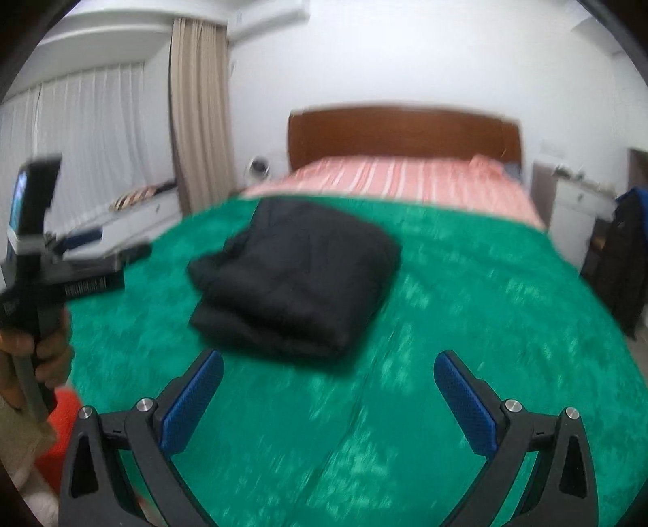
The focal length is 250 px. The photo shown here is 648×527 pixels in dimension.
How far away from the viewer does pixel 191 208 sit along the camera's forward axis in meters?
1.94

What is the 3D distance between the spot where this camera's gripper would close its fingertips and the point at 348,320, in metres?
0.15

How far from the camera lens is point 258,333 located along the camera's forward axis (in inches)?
12.22

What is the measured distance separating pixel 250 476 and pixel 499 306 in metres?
0.49

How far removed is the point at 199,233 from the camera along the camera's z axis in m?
0.83

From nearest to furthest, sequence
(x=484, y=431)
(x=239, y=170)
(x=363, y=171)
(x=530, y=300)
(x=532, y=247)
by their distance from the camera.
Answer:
(x=484, y=431) → (x=530, y=300) → (x=532, y=247) → (x=363, y=171) → (x=239, y=170)

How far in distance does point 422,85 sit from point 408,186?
95.3 centimetres

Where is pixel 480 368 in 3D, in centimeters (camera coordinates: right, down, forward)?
(21.9, 12.8, 28.9)

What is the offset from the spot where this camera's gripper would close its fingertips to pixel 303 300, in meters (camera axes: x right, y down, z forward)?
(-0.025, -0.011, 0.152)

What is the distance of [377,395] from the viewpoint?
280 mm

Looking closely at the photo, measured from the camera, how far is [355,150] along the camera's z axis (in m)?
1.72

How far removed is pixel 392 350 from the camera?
0.34 meters

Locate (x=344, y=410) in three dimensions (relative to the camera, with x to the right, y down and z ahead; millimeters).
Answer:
(22, 156, 266)

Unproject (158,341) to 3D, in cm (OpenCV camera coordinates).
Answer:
(-29.4, 11.3, 36.1)

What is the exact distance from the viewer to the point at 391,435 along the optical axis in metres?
0.23

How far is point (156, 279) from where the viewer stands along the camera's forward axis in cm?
55.3

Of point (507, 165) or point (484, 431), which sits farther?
point (507, 165)

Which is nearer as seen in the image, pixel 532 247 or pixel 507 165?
pixel 532 247

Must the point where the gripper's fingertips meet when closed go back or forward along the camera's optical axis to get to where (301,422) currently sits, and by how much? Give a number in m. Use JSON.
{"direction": "forward", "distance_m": 0.124}

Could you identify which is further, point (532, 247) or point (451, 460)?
point (532, 247)

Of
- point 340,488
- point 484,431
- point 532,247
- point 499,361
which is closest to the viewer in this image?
point 484,431

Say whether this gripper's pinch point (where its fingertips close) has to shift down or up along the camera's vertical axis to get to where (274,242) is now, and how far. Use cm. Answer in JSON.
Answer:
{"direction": "up", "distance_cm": 8.5}

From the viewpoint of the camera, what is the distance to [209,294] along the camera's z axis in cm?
29.9

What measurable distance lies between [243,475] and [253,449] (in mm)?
35

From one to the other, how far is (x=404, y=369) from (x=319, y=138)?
76.76 inches

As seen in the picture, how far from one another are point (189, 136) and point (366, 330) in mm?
2256

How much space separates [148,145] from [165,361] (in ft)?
8.28
